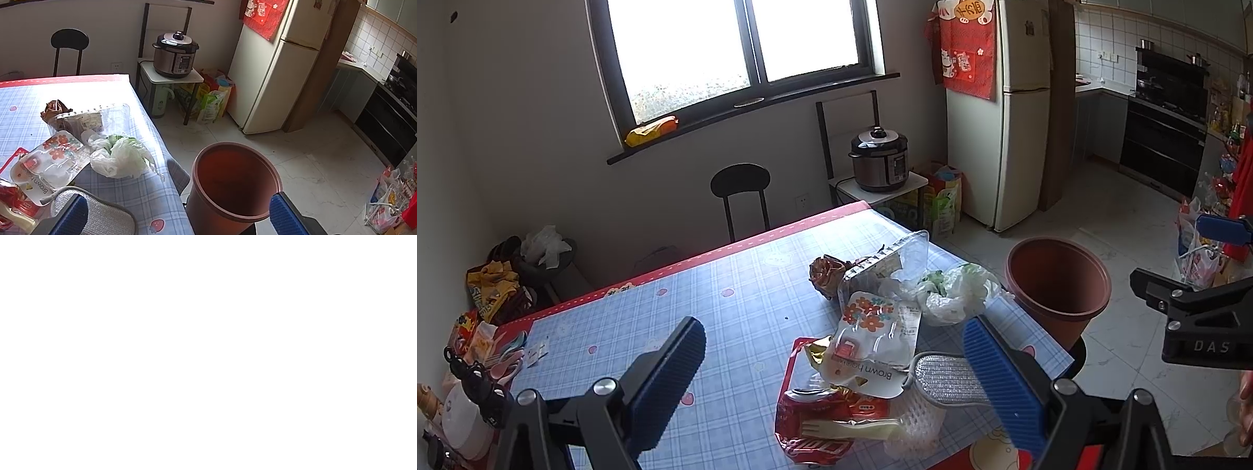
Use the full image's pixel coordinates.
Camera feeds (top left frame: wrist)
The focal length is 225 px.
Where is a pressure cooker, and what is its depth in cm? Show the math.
Pixel: (176, 54)
Endpoints: (153, 48), (193, 60)
Apparent size = √((193 − 153)² + (60 − 48)²) = 42 px
Physical size ≈ 27.6 cm
Depth = focal length × physical size ÷ apparent size = 225 × 27.6 ÷ 42 = 147.9 cm
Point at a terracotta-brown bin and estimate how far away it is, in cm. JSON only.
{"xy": [232, 183], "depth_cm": 73.1}
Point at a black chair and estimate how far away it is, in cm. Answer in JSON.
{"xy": [70, 38], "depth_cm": 107.3}
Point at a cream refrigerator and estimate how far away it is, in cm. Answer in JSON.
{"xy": [278, 59], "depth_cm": 139.4}
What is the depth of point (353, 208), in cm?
141.9
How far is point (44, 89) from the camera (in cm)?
67.2
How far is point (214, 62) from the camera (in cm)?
199.2
